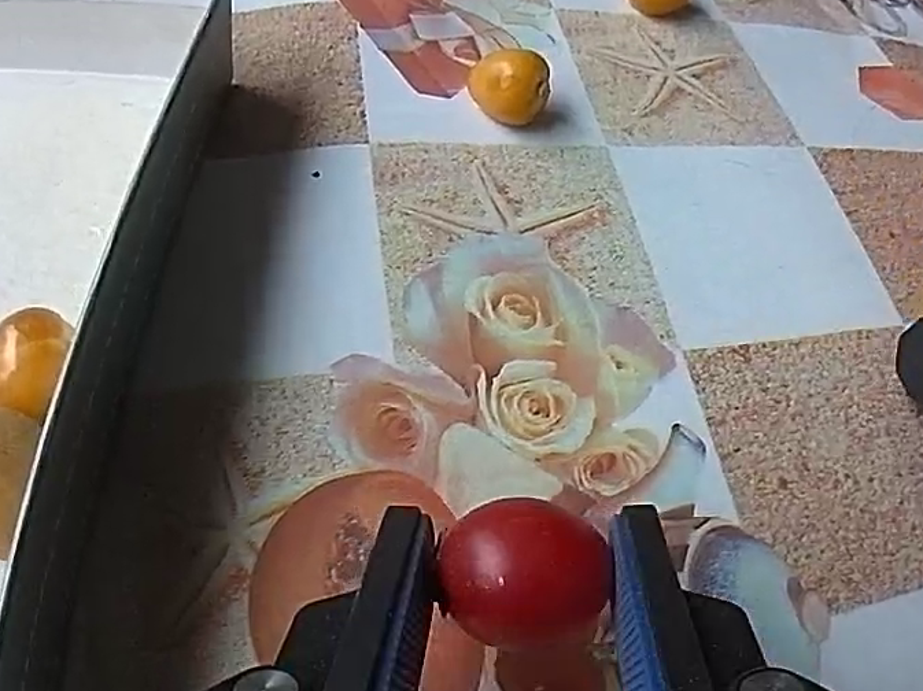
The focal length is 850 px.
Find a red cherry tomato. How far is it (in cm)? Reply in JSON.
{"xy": [524, 573], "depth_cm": 10.7}
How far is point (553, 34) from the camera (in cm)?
25.1
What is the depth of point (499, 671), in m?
0.138
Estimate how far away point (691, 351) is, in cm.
18.7
